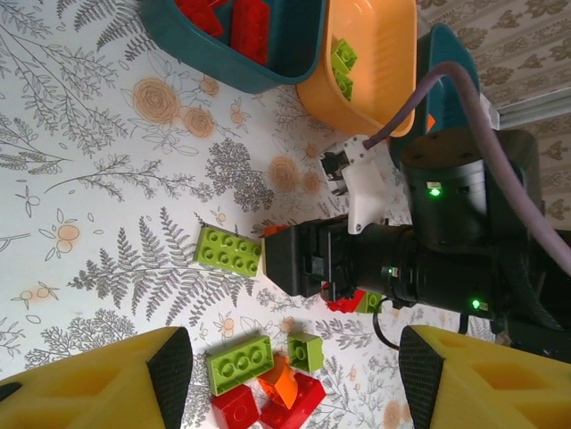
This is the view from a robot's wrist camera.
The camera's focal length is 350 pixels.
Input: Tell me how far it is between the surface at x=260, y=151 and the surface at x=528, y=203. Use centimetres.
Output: Approx. 25.7 cm
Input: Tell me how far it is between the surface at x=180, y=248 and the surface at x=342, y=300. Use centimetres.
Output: Approx. 18.8 cm
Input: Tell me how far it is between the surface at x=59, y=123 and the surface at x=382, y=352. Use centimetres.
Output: Approx. 44.2 cm
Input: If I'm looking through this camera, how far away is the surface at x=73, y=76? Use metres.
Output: Approx. 0.259 m
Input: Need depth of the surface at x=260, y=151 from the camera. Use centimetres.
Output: Approx. 36.5 cm
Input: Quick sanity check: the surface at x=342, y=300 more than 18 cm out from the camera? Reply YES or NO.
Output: YES
